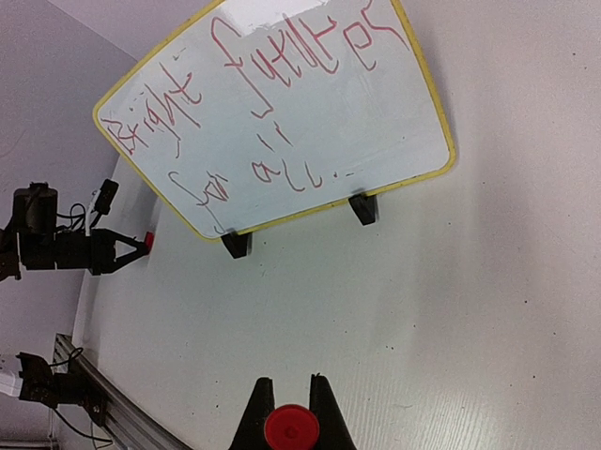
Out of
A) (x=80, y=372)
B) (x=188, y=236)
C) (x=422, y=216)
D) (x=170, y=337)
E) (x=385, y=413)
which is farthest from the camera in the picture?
(x=80, y=372)

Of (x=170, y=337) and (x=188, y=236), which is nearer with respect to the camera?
(x=170, y=337)

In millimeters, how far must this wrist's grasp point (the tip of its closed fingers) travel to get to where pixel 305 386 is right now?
222

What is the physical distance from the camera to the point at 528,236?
8.66 inches

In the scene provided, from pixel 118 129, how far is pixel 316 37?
0.21 m

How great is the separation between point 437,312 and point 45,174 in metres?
0.79

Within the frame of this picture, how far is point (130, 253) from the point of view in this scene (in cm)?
47.0

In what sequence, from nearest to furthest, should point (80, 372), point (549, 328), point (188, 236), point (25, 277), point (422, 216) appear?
point (549, 328), point (422, 216), point (188, 236), point (80, 372), point (25, 277)

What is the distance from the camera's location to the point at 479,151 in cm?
26.4

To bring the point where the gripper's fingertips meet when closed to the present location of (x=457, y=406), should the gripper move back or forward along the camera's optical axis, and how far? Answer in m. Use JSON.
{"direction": "forward", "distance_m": 0.116}

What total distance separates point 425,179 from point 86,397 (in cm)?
66.4

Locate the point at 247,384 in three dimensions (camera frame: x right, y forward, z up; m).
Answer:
(-0.050, 0.324, -0.176)

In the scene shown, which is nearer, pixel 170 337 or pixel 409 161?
pixel 409 161

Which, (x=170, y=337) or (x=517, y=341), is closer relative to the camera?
(x=517, y=341)

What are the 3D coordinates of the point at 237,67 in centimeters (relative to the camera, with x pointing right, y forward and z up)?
(-4.2, 22.2, 11.9)

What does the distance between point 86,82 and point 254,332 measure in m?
0.75

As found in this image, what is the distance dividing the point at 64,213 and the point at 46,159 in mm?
134

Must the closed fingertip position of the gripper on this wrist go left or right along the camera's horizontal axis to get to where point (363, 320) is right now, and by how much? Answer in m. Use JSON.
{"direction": "right", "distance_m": 0.062}

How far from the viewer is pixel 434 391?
225 millimetres

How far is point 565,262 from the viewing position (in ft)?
0.64

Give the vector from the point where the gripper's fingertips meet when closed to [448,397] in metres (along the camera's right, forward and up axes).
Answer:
(0.124, 0.123, -0.090)

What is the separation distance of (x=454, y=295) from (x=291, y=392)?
18.2 cm

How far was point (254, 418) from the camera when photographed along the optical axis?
0.227 feet

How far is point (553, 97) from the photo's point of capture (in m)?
0.23

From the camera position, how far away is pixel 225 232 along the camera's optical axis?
0.37m

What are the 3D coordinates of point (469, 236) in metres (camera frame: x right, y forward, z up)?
(0.151, 0.250, -0.010)

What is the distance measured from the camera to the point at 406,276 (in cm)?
27.1
